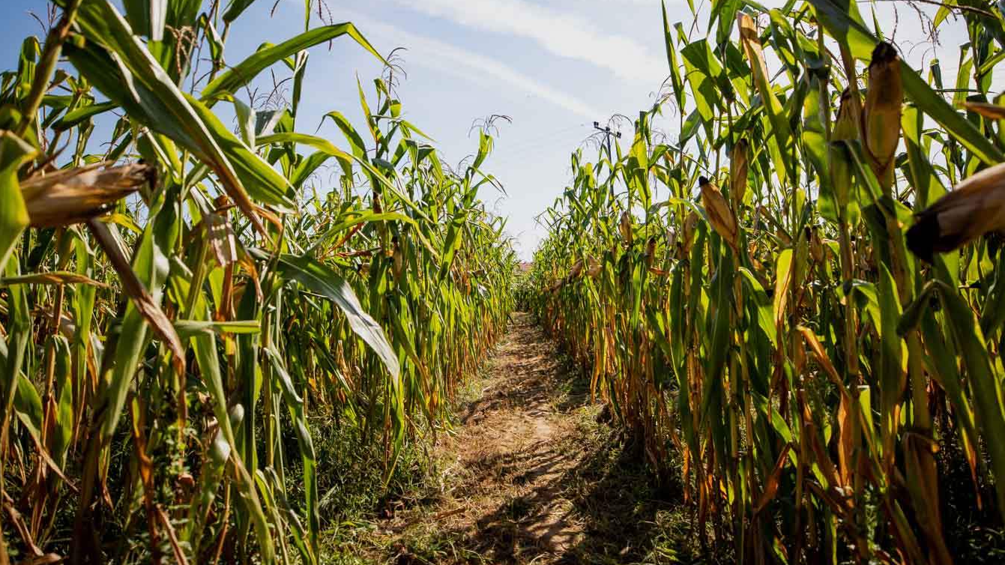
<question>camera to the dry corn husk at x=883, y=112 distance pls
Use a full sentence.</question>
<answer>From the viewpoint of this photo, the dry corn husk at x=883, y=112 is 948 mm away.</answer>
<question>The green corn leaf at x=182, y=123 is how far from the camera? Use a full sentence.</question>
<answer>The green corn leaf at x=182, y=123 has a depth from the camera of 894 mm.</answer>
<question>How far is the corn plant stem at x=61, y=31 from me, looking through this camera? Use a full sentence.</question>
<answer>The corn plant stem at x=61, y=31 lies at roughly 780 mm from the camera.</answer>
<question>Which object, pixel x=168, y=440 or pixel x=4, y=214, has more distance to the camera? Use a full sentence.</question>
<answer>Between pixel x=4, y=214 and pixel x=168, y=440, the one that lies farther from the camera is pixel x=168, y=440.</answer>
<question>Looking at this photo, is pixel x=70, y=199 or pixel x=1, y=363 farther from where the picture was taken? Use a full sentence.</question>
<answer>Between pixel x=70, y=199 and pixel x=1, y=363, the object deeper in the scene is pixel x=1, y=363.</answer>
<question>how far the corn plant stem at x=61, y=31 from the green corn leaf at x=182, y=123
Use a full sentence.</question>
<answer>The real-world distance between the corn plant stem at x=61, y=31 and the green corn leaf at x=182, y=123 is approximately 186 mm.</answer>
